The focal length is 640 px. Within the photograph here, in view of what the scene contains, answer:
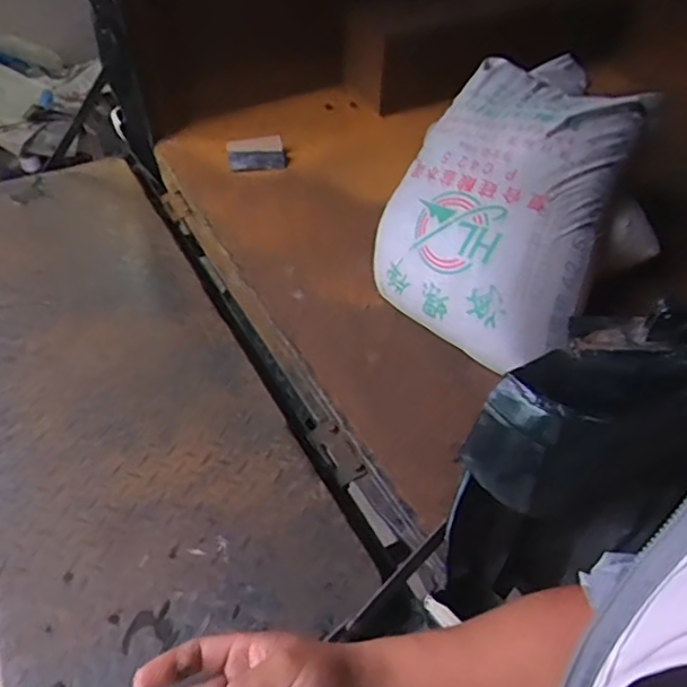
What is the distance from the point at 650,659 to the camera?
312mm

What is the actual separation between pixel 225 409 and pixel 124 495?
0.215 meters

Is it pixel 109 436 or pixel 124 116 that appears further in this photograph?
pixel 124 116

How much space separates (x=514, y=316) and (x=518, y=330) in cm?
2.5

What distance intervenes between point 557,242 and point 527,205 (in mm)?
83

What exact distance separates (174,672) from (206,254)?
115.1 centimetres

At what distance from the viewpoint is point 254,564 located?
2.770 feet

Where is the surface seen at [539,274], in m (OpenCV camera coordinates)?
(0.334, -0.118, 1.086)

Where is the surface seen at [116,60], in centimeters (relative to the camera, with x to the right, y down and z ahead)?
(-57.6, -72.0, 162.1)

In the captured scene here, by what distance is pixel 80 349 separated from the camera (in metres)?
1.179

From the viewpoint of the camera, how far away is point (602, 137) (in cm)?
118.3

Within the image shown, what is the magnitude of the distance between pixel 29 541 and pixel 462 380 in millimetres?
725

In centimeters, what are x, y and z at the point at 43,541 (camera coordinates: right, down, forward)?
(-41.0, 27.1, 87.1)

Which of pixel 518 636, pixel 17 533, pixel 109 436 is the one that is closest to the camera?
pixel 518 636

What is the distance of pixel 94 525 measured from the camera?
0.894 meters

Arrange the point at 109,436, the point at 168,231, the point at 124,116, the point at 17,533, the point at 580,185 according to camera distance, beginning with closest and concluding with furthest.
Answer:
the point at 17,533 < the point at 109,436 < the point at 580,185 < the point at 168,231 < the point at 124,116

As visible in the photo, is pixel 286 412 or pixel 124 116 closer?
pixel 286 412

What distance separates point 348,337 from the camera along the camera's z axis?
121.5 cm

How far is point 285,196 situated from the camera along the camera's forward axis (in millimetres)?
1568

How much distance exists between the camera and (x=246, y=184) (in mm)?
1613

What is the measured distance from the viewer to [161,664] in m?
0.419

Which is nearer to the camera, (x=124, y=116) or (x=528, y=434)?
(x=528, y=434)

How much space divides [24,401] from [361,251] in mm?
766
